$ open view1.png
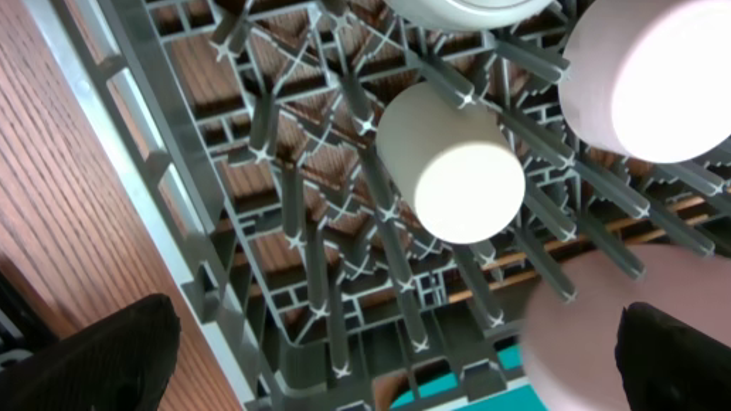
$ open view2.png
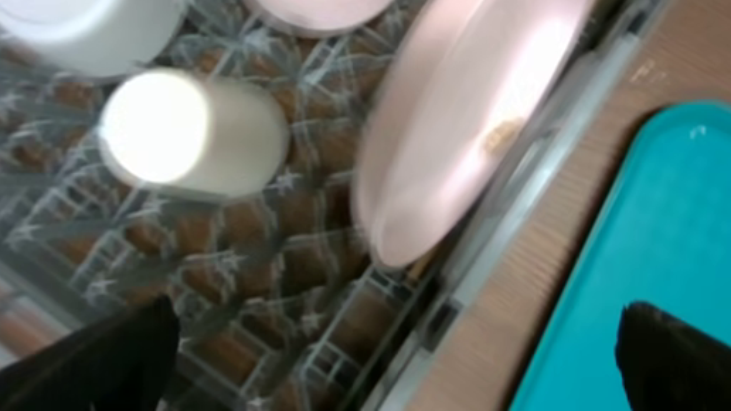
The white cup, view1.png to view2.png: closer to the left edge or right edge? left edge
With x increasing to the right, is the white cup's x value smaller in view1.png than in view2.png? no
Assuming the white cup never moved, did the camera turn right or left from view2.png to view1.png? left
